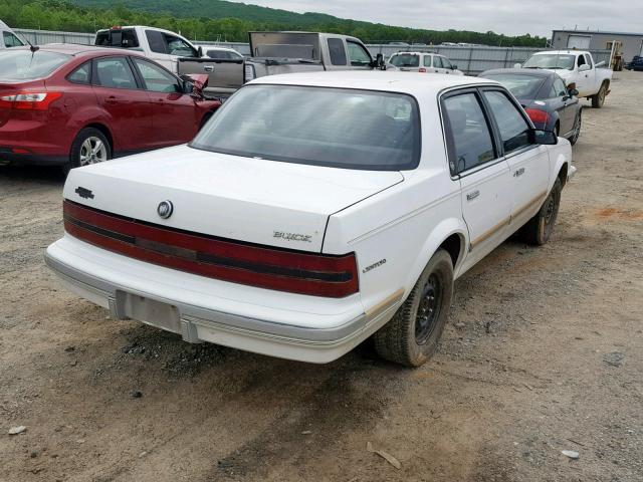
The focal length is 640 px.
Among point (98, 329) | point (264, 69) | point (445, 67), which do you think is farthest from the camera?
point (445, 67)

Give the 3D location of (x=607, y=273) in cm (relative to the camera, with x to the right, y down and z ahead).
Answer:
(250, 29, 562)

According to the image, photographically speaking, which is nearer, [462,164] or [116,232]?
[116,232]

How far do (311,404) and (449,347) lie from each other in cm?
113

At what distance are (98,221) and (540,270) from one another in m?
3.87

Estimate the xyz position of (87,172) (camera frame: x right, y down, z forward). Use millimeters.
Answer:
(-1250, -368, 3436)

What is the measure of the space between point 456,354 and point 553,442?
3.17 feet

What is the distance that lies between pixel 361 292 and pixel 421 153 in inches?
42.7

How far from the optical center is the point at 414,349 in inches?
144

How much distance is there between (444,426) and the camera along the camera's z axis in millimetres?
3238

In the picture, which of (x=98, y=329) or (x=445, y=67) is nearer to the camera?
(x=98, y=329)

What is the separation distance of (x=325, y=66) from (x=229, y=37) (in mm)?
36316

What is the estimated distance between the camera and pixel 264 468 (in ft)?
9.40

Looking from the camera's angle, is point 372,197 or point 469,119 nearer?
point 372,197

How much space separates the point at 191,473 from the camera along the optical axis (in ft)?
9.25

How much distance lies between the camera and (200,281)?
9.86 ft

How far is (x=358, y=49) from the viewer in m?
14.2

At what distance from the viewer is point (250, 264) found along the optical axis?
2885 mm

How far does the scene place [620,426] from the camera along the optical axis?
3277mm

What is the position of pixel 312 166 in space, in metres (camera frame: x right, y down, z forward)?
(-0.05, -0.41, 3.53)

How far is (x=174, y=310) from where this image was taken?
3.01 meters

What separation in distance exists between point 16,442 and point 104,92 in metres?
5.62

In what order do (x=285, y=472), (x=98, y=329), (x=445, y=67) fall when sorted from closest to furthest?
1. (x=285, y=472)
2. (x=98, y=329)
3. (x=445, y=67)
